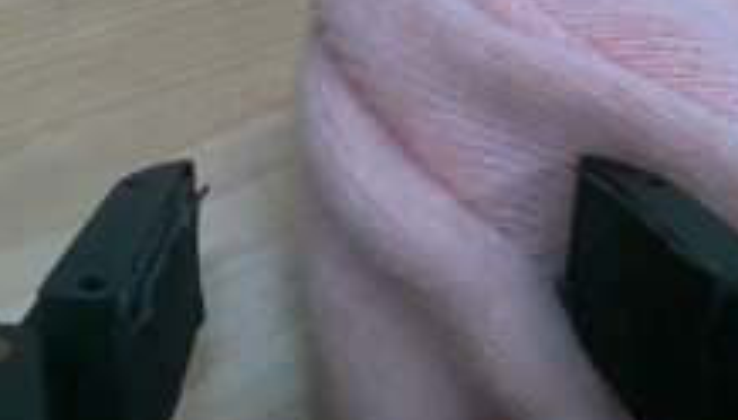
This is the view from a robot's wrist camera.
Comparing how far pixel column 431, row 55 and pixel column 93, row 401 are from the camera, the nearer is pixel column 93, row 401.
From where the picture was taken, pixel column 370, row 164 is about 0.10 m away.
The camera sees pixel column 353, row 133 at a depth of 0.10 m.
The real-world distance between pixel column 391, row 282 and pixel column 93, row 401 is approximately 0.04 m.
The depth of pixel column 353, row 350 is 0.10 m.
